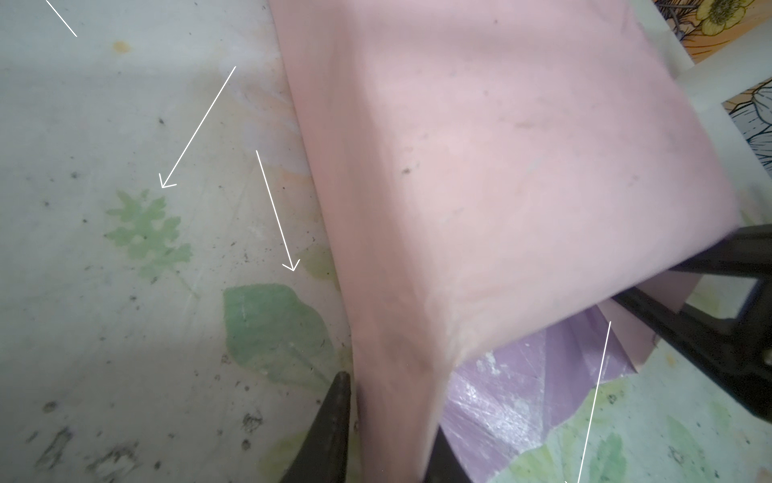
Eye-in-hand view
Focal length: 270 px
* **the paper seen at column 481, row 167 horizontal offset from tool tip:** Right: 2.2 cm
